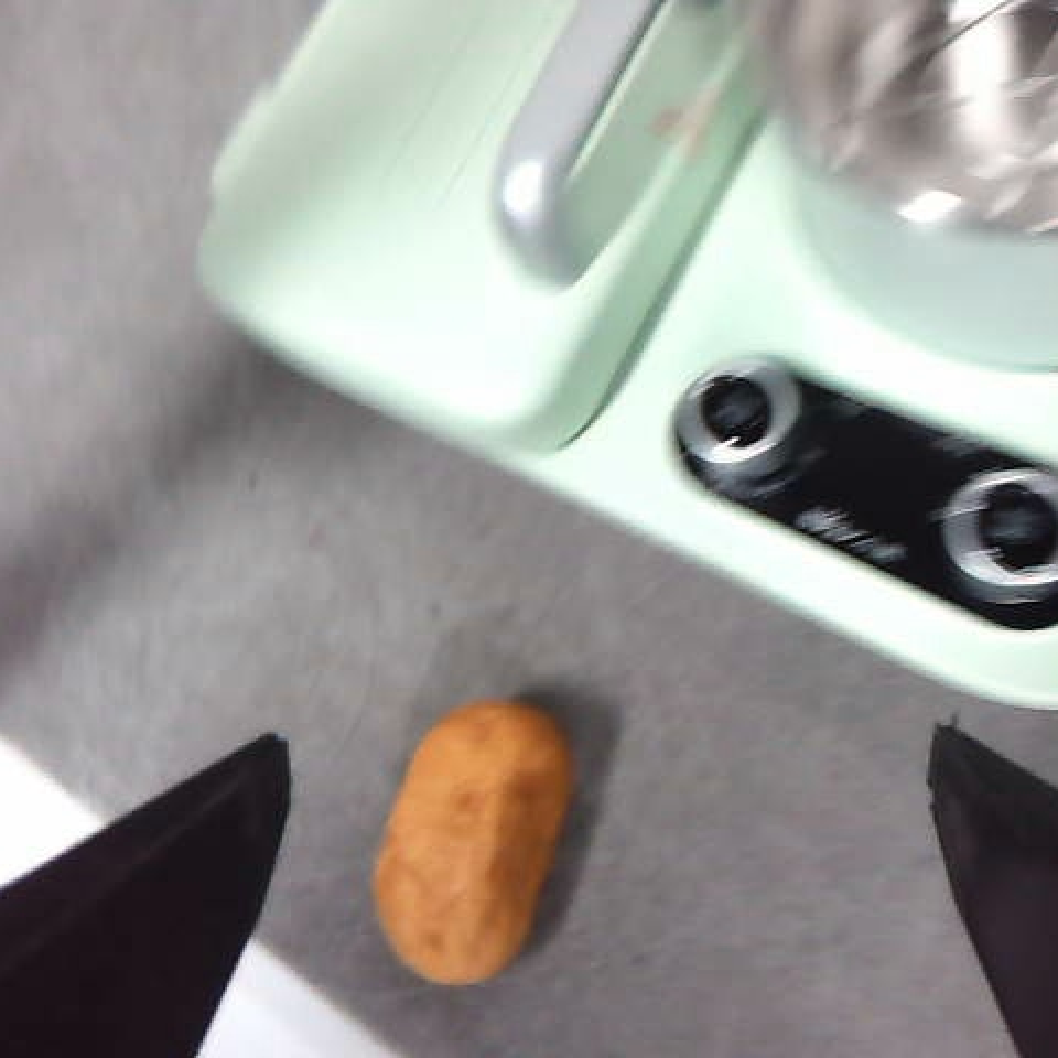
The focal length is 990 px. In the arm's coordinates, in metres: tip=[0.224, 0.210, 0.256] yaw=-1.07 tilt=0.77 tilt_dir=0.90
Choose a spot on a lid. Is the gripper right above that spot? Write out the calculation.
Lid: pixel (1039, 71)
Where the gripper would land: (851, 831)
Offset right in the image ≈ 0.073 m
Offset up in the image ≈ 0.179 m
Image right, in the arm's axes = (cos(yaw), sin(yaw)) = (cos(-1.07), sin(-1.07)) = (0.480, -0.877)
Image up, in the arm's axes = (-sin(yaw), cos(yaw)) = (0.877, 0.480)
Move = offset right · image right + offset up · image up = 0.073 · (0.480, -0.877) + 0.179 · (0.877, 0.480) = (0.192, 0.022) m
Goal = tip + move = (0.224, 0.210) + (0.192, 0.022) = (0.416, 0.232) m
Distance to move = √(0.192² + 0.022²) = 0.193 m
Lined up (within 0.02 m)? 0.193 ≥ 0.02, so no
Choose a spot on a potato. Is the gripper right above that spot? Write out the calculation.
Potato: pixel (486, 794)
Where the gripper would land: (851, 831)
Offset right in the image ≈ -0.108 m
Offset up in the image ≈ 0.009 m
Image right, in the arm's axes = (cos(yaw), sin(yaw)) = (cos(-1.07), sin(-1.07)) = (0.480, -0.877)
Image up, in the arm's axes = (-sin(yaw), cos(yaw)) = (0.877, 0.480)
Move = offset right · image right + offset up · image up = -0.108 · (0.480, -0.877) + 0.009 · (0.877, 0.480) = (-0.044, 0.099) m
Goal = tip + move = (0.224, 0.210) + (-0.044, 0.099) = (0.180, 0.309) m
Distance to move = √((-0.044)² + 0.099²) = 0.108 m
Lined up (within 0.02 m)? 0.108 ≥ 0.02, so no
